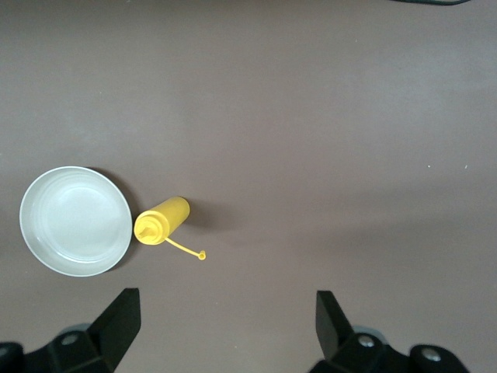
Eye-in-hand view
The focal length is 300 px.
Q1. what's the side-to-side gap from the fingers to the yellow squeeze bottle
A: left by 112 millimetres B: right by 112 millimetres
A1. A

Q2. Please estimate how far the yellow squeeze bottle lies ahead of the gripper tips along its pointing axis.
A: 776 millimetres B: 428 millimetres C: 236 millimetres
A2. C

